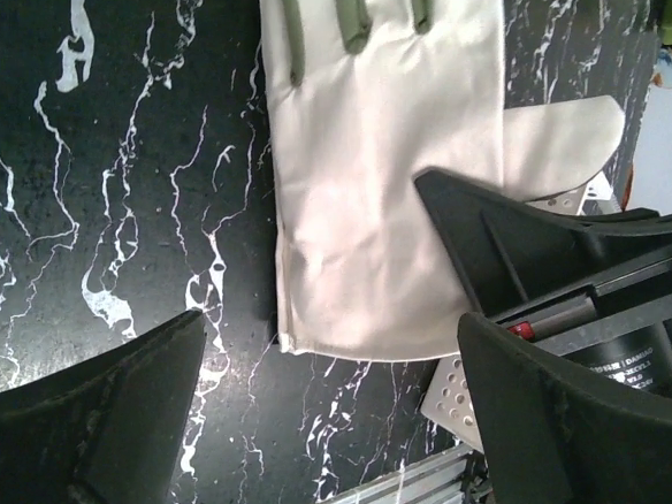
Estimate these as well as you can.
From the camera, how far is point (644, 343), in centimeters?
20.4

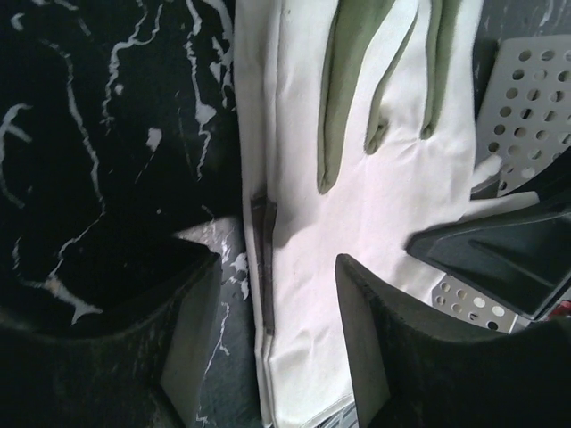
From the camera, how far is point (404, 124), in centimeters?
17.1

